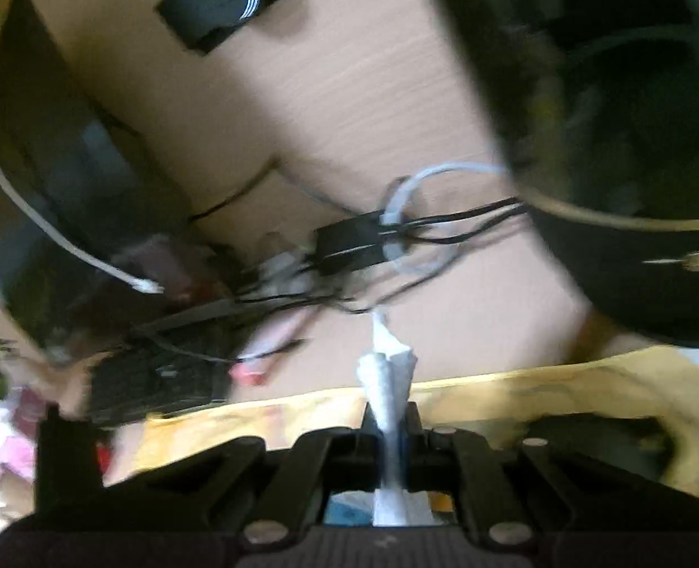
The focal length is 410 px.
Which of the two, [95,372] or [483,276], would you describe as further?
[95,372]

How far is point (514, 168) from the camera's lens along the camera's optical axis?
174mm

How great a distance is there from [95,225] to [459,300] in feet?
1.307

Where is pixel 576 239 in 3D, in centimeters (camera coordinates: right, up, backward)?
(9.6, 2.0, -16.0)

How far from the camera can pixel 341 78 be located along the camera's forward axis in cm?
38.4

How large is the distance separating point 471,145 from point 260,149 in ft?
0.779

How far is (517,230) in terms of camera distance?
15.34 inches

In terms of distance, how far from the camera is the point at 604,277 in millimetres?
165

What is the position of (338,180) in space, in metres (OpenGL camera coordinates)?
(-0.014, 0.120, -0.477)

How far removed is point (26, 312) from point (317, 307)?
0.609m

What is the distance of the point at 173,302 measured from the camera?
0.456 metres

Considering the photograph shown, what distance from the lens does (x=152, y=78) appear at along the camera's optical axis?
1.345 ft

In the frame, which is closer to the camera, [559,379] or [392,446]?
[392,446]

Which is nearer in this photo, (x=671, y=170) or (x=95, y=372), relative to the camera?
(x=671, y=170)

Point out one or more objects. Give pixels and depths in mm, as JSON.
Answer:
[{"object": "black round container", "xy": [695, 272], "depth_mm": 130}, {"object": "keyboard", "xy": [158, 379], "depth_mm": 538}, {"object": "white ribbed cloth", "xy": [387, 379], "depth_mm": 123}]

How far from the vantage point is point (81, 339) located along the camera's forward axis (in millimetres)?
616

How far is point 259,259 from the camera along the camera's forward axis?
582 millimetres

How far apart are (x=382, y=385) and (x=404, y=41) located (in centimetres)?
34.0
